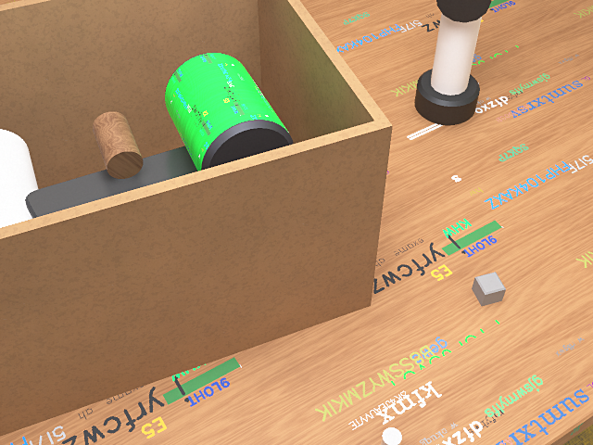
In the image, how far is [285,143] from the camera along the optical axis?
57.3 cm

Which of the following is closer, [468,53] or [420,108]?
[468,53]

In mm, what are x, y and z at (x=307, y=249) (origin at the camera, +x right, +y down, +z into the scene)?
(8, 22, 606)

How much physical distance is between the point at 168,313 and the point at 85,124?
0.824ft

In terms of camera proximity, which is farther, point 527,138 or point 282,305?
point 527,138

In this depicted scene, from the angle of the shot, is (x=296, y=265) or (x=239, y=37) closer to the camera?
(x=296, y=265)

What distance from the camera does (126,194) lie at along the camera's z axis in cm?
49.8

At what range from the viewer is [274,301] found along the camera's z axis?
2.099 feet

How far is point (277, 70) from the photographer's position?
732 mm

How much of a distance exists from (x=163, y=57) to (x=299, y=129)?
147 millimetres

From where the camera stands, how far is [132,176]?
23.99 inches

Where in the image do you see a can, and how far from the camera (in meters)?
(221, 111), 0.564 meters

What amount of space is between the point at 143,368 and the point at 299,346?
13.7cm

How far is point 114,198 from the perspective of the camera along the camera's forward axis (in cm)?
49.5

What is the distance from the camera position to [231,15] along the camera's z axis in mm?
725

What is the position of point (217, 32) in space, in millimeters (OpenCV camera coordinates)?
(-76, -181, 733)

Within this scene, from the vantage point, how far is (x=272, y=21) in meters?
0.700

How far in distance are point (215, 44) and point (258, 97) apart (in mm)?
181
